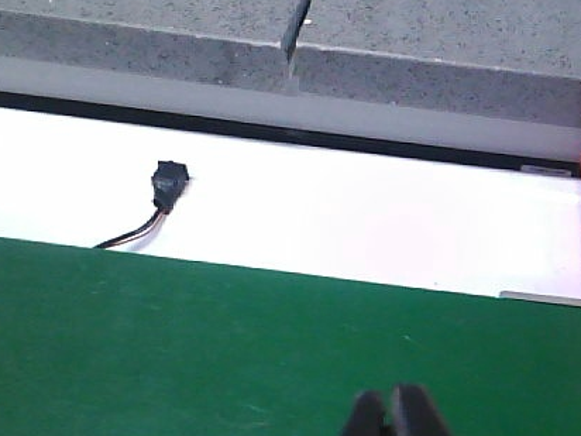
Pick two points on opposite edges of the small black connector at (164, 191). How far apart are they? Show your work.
Physical size ~ 3.6 cm
Endpoints: (157, 207), (177, 163)
Size in the image = sqrt((177 - 157)**2 + (207 - 163)**2) = 48 px
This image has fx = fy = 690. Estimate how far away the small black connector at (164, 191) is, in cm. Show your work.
Depth = focal length * physical size / size in the image = 690 * 3.6 / 48 = 51.8 cm
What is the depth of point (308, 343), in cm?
34.6
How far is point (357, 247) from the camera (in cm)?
47.8
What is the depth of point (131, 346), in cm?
34.1
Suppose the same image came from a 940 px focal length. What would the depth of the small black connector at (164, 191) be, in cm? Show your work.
Depth = focal length * physical size / size in the image = 940 * 3.6 / 48 = 70.5 cm
